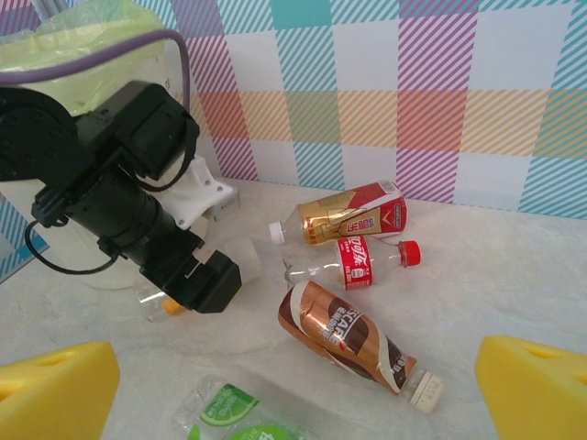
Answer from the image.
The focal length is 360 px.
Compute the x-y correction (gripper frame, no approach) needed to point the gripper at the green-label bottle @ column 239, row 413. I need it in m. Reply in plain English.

For the TCP to aim directly at the green-label bottle @ column 239, row 413, the required in-plane correction is 0.042 meters to the left and 0.193 meters down.

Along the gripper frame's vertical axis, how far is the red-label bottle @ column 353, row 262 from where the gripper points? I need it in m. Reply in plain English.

The TCP, moving up or down in the gripper's frame to center on the red-label bottle @ column 353, row 262, needs to go 0.147 meters down.

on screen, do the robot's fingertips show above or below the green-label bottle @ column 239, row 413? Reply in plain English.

The robot's fingertips appear above the green-label bottle @ column 239, row 413 in the 2D image.

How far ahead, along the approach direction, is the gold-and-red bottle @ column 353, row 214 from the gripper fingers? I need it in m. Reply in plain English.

The along-axis distance from the fingertips to the gold-and-red bottle @ column 353, row 214 works out to 0.354 meters.

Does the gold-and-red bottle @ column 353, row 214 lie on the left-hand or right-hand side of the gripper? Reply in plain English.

Aligning the TCP with the gold-and-red bottle @ column 353, row 214 requires a shift to the right.

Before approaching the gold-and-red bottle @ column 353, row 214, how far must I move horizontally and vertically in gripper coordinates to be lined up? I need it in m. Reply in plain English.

The alignment correction needed for the gold-and-red bottle @ column 353, row 214 in the gripper's frame is 0.080 meters to the right and 0.125 meters down.

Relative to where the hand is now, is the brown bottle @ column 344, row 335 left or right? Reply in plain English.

Horizontally, the brown bottle @ column 344, row 335 is offset from the gripper to the right.

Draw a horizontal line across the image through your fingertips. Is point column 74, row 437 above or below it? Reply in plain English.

In the image, point column 74, row 437 is below the fingertips.

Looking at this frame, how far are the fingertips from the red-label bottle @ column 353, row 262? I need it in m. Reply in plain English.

The red-label bottle @ column 353, row 262 lies roughly 0.318 meters from the fingertips.

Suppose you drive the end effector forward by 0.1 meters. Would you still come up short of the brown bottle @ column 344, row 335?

yep

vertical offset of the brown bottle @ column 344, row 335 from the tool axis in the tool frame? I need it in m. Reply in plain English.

The TCP, moving up or down in the end effector's frame to center on the brown bottle @ column 344, row 335, needs to go 0.169 meters down.

